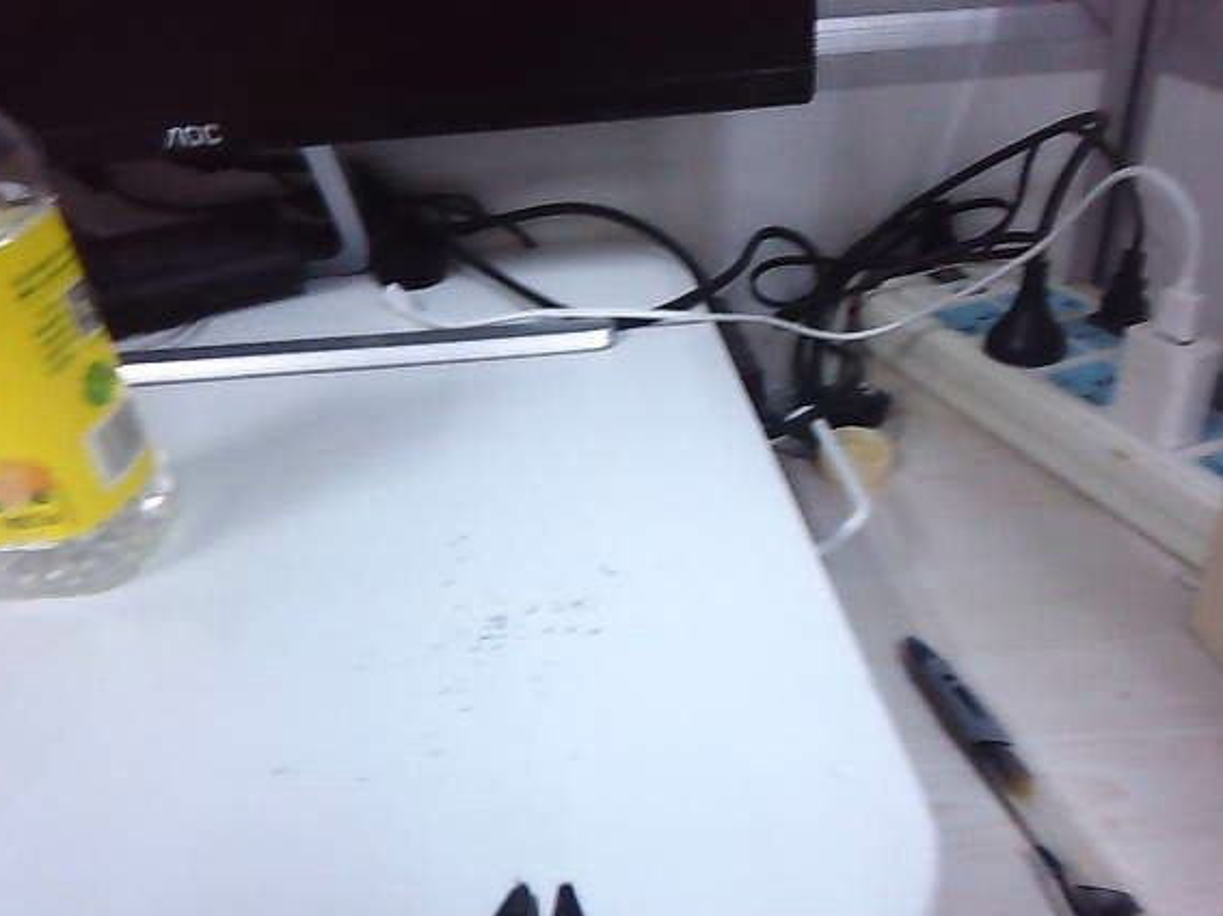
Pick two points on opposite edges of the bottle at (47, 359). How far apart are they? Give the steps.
Physical size ~ 12.9 cm
Edges: (36, 144), (61, 595)
Apparent size = sqrt((61 - 36)**2 + (595 - 144)**2) = 452 px
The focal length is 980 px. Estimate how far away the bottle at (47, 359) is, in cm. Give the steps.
Depth = focal length * physical size / apparent size = 980 * 12.9 / 452 = 28.0 cm
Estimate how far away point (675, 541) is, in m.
0.305
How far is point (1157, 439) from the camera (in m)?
0.376
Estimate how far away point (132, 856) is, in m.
0.216
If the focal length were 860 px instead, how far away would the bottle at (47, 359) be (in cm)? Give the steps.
Depth = focal length * physical size / apparent size = 860 * 12.9 / 452 = 24.5 cm
